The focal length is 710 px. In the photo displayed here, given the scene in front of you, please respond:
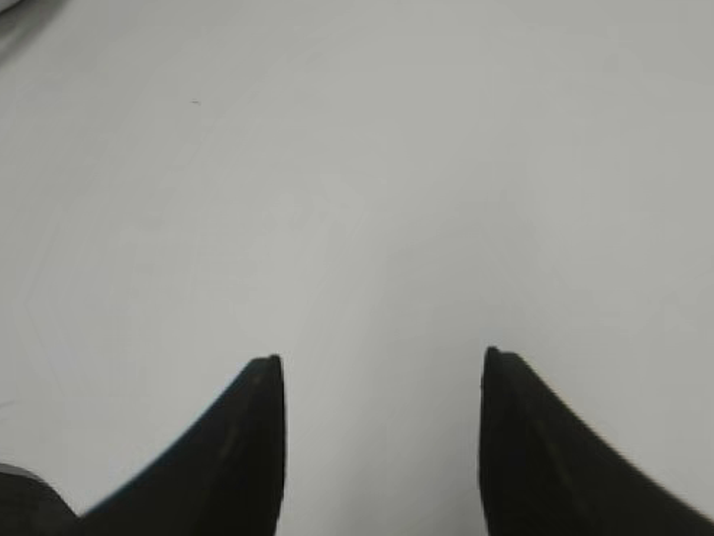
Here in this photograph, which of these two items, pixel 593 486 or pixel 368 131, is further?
pixel 368 131

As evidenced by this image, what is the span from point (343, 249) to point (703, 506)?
0.224 metres

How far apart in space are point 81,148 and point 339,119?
0.520 feet

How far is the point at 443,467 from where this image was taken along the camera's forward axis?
1.126 feet

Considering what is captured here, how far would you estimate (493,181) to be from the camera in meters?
0.440

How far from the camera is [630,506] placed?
0.075 m

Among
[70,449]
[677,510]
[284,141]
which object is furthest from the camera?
[284,141]

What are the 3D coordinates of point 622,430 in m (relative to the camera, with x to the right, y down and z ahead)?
(0.134, 0.082, 0.356)

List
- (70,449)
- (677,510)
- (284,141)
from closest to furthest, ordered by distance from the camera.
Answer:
(677,510) < (70,449) < (284,141)

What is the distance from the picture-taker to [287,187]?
1.413 feet

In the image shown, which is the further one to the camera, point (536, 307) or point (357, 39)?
point (357, 39)

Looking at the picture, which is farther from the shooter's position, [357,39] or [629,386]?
[357,39]

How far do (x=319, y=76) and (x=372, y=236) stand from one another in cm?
13.8

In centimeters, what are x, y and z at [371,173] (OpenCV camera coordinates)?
(0.9, -5.9, 44.0)

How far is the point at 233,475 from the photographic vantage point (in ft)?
0.279

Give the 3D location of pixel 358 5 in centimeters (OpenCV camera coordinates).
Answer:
(0.1, -19.5, 52.6)

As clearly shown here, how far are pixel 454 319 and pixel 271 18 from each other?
270mm

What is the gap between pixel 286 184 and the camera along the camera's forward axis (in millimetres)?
432

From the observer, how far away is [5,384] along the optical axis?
357 mm

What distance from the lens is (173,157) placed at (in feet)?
1.442

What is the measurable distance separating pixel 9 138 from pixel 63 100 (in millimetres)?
41

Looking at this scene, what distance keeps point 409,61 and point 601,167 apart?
0.499 feet

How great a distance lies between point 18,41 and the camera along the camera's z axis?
1.604 ft
